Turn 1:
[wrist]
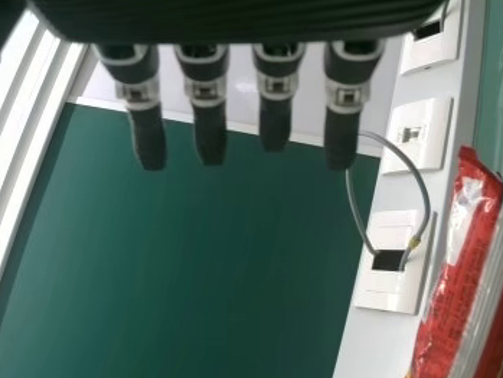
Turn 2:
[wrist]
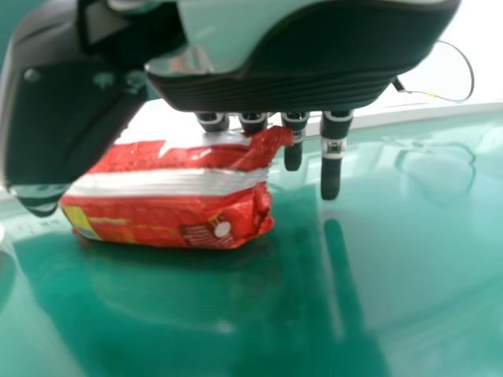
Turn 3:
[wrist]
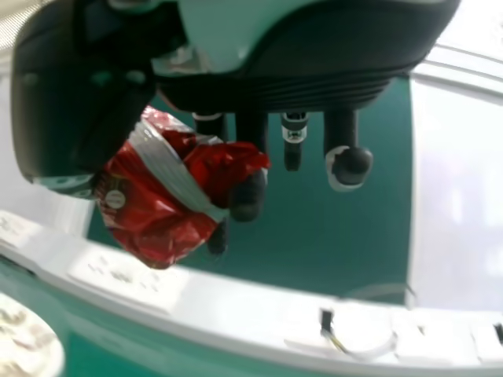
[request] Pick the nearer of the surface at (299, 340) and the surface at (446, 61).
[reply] the surface at (299, 340)
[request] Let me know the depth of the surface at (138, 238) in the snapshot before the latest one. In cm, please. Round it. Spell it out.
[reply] fifteen centimetres
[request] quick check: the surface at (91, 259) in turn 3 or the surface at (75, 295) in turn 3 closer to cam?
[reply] the surface at (75, 295) in turn 3
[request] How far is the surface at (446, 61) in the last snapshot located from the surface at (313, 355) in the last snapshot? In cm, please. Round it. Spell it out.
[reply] sixty-five centimetres
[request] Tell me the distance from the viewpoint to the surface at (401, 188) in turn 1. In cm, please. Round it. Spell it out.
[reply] fifty-seven centimetres
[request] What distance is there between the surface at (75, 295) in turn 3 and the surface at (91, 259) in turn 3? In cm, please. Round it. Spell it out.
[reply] eight centimetres
